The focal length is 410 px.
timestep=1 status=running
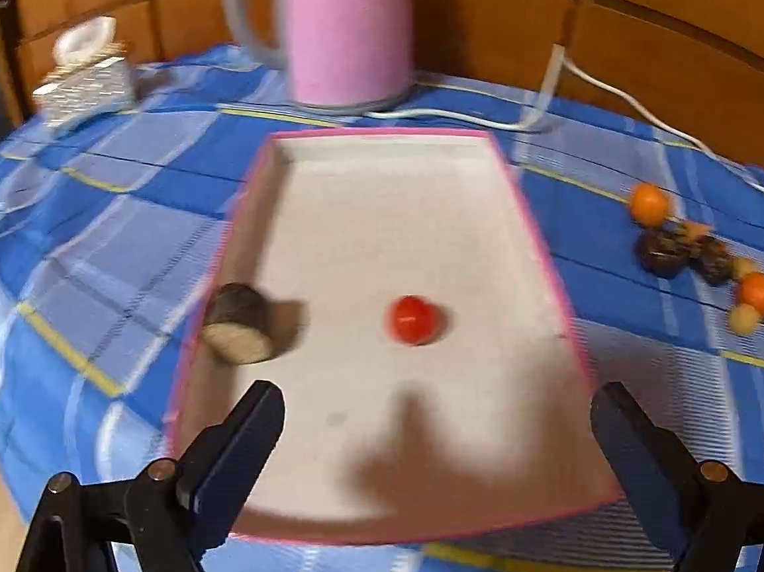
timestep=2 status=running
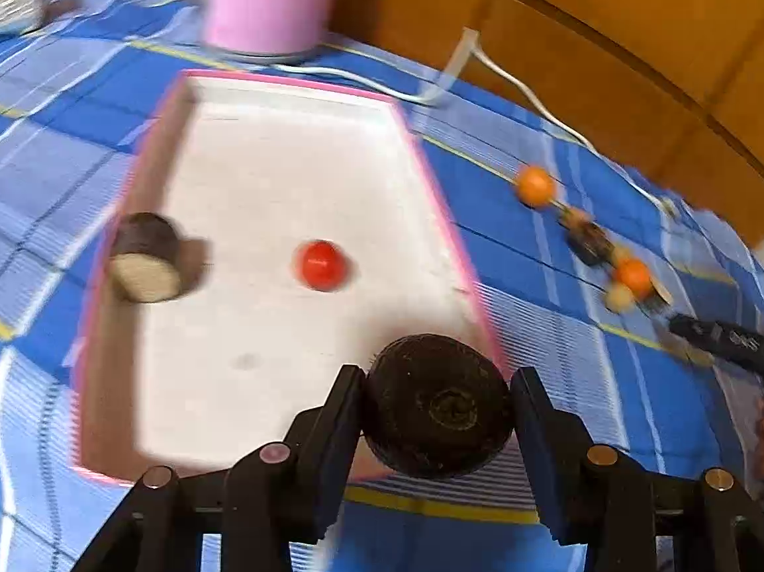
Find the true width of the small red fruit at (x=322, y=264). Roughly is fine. 3 centimetres.
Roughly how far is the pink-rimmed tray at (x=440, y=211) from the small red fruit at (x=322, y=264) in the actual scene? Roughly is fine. 9 centimetres.
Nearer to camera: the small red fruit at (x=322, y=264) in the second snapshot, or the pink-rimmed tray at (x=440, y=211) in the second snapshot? The small red fruit.
